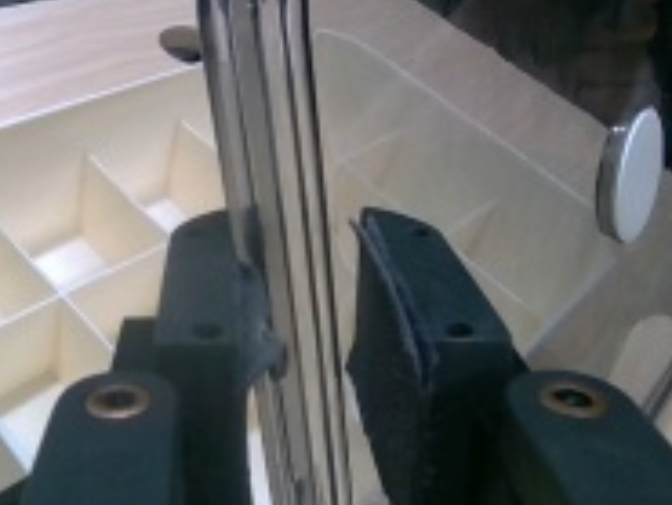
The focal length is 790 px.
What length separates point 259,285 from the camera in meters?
0.09

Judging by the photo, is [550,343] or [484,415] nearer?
[484,415]

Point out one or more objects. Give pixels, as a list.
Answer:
- white knob [630, 176]

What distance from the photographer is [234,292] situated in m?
0.09

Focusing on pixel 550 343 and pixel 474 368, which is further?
pixel 550 343

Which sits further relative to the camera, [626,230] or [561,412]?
[626,230]

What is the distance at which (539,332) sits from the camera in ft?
0.73

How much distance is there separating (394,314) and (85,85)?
0.42 metres

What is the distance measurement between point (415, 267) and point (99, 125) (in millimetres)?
276

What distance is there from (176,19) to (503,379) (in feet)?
1.70

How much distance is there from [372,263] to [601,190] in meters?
0.17

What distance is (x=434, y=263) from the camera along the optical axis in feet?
0.32

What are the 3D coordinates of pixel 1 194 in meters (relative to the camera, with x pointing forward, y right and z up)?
(0.314, -0.140, 0.024)

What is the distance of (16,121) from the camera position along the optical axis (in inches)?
11.76

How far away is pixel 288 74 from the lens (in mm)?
81

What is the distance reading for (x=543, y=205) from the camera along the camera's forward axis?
0.732 feet

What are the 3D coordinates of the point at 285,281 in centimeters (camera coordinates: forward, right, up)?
(8.8, -0.6, -0.3)

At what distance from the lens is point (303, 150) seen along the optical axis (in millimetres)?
84
